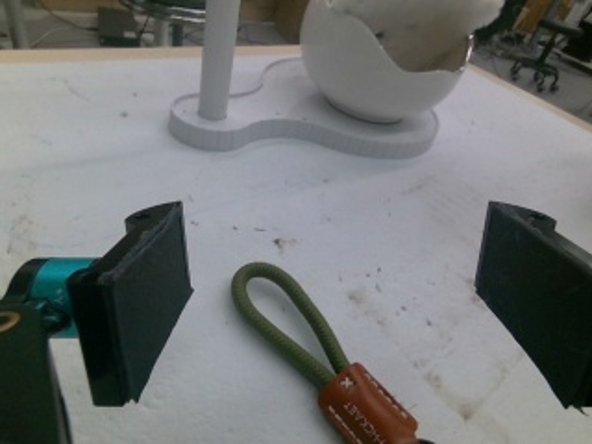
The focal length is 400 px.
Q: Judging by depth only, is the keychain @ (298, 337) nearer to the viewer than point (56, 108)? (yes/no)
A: yes
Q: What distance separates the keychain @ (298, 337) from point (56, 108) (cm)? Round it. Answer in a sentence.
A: Between the keychain @ (298, 337) and point (56, 108), the distance is 23 cm.
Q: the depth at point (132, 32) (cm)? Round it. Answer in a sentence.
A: The estimated depth of point (132, 32) from the camera is 199 cm.
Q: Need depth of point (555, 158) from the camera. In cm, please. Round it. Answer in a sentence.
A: The estimated depth of point (555, 158) from the camera is 41 cm.
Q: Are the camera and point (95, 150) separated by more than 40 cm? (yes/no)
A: no
